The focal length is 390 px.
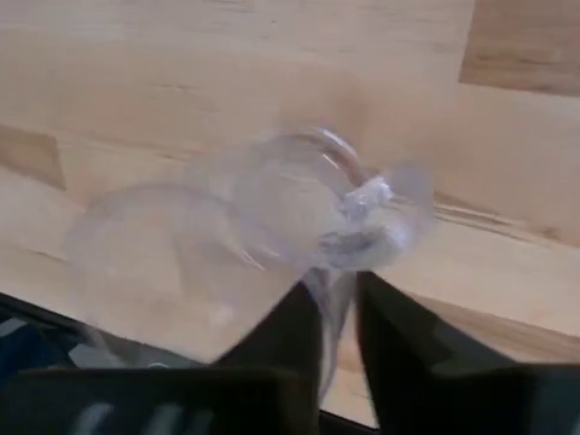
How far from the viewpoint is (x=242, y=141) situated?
0.17 metres

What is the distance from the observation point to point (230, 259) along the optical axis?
0.647 ft

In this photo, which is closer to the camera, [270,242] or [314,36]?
[314,36]

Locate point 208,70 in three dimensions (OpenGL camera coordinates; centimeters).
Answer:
(-3.3, 5.9, -15.9)

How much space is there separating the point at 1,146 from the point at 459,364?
26.0cm

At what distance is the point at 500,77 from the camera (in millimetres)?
122

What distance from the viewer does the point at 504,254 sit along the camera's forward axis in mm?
145

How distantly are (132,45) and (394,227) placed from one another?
13.4 cm

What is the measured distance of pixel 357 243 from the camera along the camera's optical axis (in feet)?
0.55

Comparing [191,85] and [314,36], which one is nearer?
[314,36]

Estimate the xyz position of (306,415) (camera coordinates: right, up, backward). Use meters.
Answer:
(0.002, -0.028, -0.055)

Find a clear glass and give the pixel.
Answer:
(274, 230)

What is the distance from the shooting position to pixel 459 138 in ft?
0.44

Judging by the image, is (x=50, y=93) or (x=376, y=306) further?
(x=50, y=93)

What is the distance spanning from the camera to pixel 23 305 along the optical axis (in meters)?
0.29

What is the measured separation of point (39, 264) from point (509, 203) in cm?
27.7

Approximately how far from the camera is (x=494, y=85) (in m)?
0.12

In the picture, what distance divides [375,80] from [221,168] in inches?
3.03
